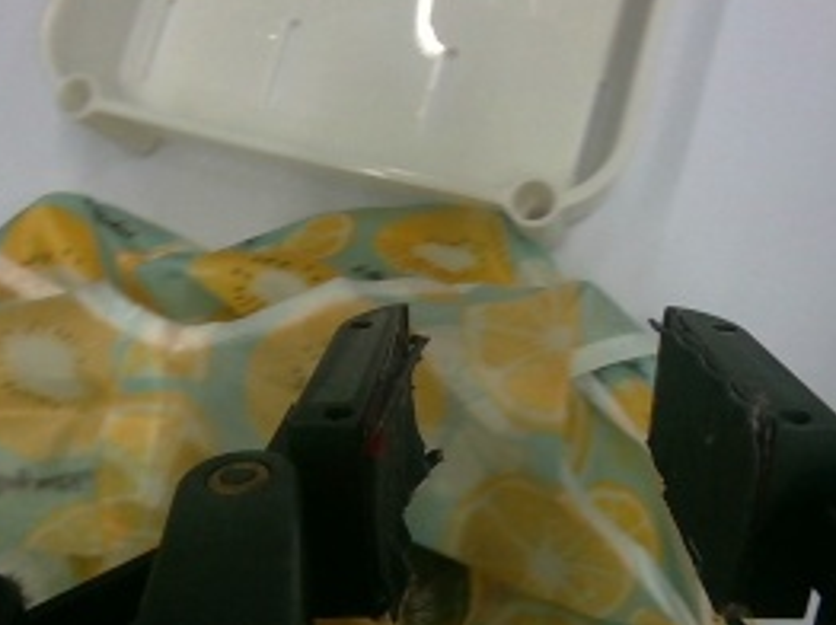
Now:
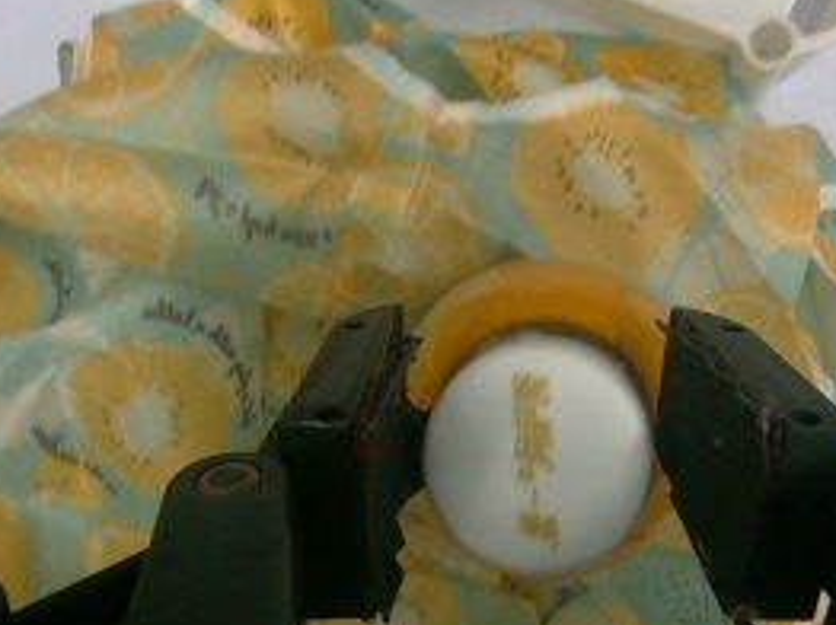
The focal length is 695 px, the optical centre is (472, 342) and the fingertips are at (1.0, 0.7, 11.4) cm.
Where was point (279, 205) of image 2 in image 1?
[29, 455]
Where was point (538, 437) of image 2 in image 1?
out of view
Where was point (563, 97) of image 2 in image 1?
[299, 304]
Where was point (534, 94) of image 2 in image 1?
[277, 302]
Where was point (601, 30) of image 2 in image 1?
[394, 201]
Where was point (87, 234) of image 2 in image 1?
out of view
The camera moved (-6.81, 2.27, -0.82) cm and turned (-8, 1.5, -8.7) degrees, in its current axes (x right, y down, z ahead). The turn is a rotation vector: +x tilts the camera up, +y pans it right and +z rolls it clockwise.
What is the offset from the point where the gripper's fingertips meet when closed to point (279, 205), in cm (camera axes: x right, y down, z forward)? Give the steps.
In image 1: (29, 455)
Lens distortion: small
Corrected for the turn = (29, 455) rotated by (8, -1.5, 8.7) degrees = (1, 288)
Disparity in x = 1 - 279 = -278 px
Pixels from centre = 1 - 472 = -471 px
Depth = (focal length · move right - pixels from centre · move ahead) / disparity = (695 · (-6.81) - (-471) · (-0.82)) / (-278) = (-4732.95 - 386.22) / (-278) = -5119.17 / (-278) = 18.4 cm
Right of the camera = (x - centre x) · depth / focal length = (279 - 472) · 18.4 / 695 = -5.1 cm
Down from the camera = (y - centre y) · depth / focal length = (205 - 342) · 18.4 / 695 = -3.6 cm
From the fingertips = (right, down, depth) - fingertips = (-5.1, -3.6, 18.4) - (1.0, 0.7, 11.4) = (-6.1, -4.3, 7.0) cm
Between the fingers? no
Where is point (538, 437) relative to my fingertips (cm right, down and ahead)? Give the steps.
In image 1: out of view, so can't triangulate
Depth ≈ 10.0 cm
Right of the camera = (x - centre x) · depth / focal length = (538 - 472) · 10.0 / 695 = 0.9 cm
Down from the camera = (y - centre y) · depth / focal length = (437 - 342) · 10.0 / 695 = 1.4 cm
From the fingertips = (right, down, depth) - fingertips = (0.9, 1.4, 10.0) - (1.0, 0.7, 11.4) = (-0.1, 0.7, -1.4) cm
Between the fingers? yes
